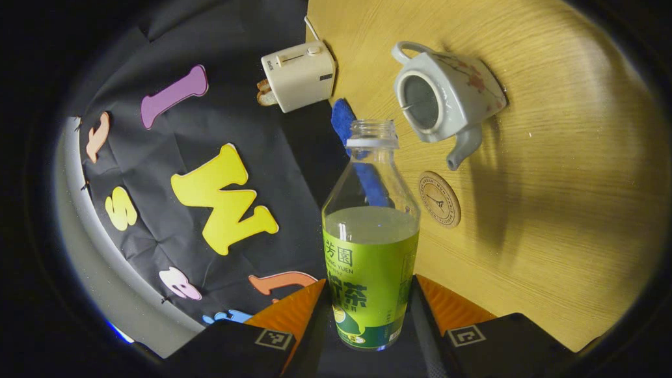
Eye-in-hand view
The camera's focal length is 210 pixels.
the spot at pixel column 516, row 238 or the spot at pixel column 276, row 70 farther away: The spot at pixel column 276, row 70.
the spot at pixel column 252, row 192 distance from viewpoint: 592mm.
depth to the spot at pixel column 524, row 153: 109mm.
farther from lens, the spot at pixel column 366, row 293 or the spot at pixel column 511, row 224: The spot at pixel column 511, row 224.
